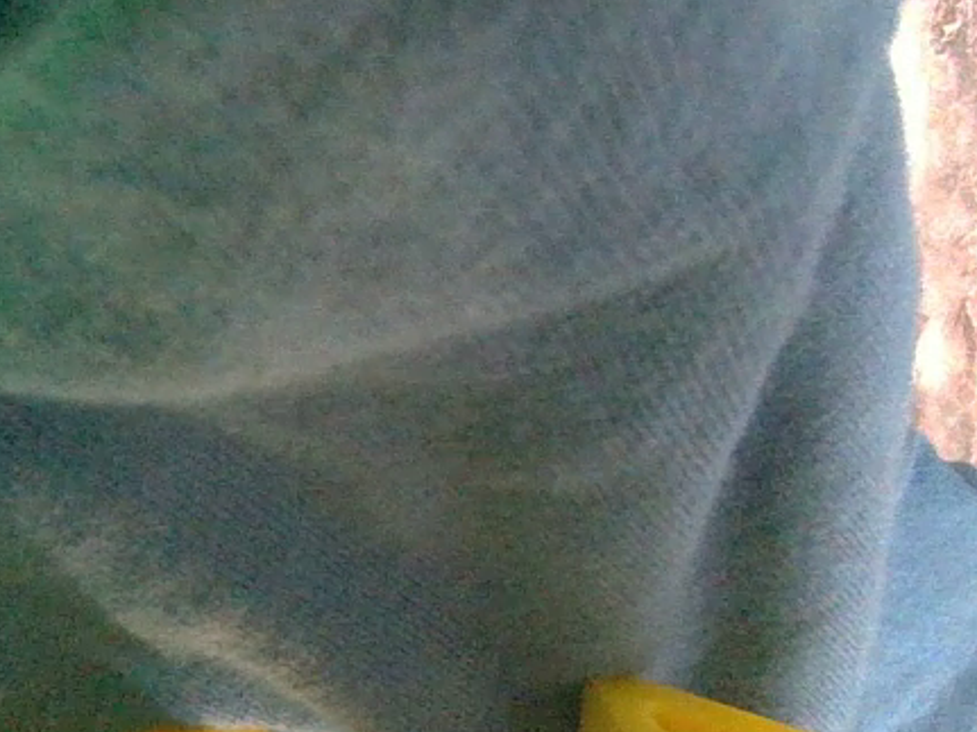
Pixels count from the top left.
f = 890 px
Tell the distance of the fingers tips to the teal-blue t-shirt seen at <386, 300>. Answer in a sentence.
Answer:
The teal-blue t-shirt seen at <386, 300> sits 46 mm from the gripper's fingertips.
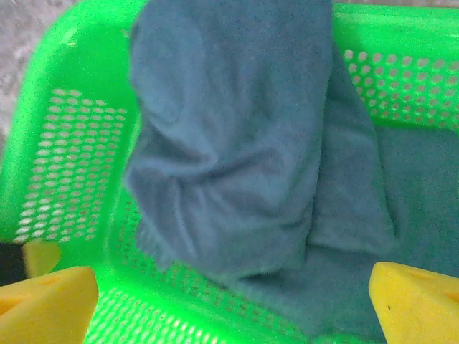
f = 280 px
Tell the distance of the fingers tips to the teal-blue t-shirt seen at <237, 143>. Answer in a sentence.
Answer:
The teal-blue t-shirt seen at <237, 143> sits 87 mm from the gripper's fingertips.
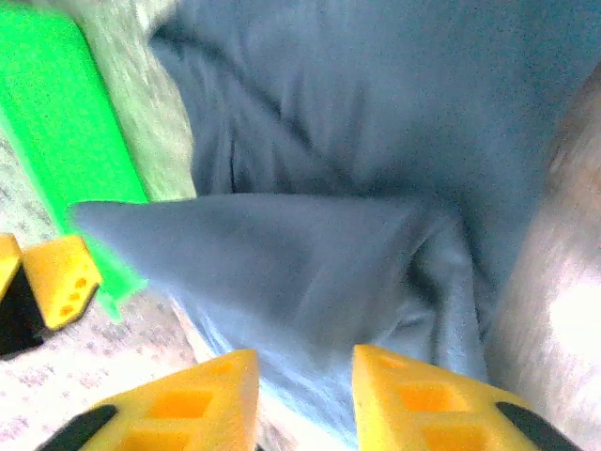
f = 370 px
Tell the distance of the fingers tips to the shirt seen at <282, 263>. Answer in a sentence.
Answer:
The shirt seen at <282, 263> sits 47 mm from the gripper's fingertips.
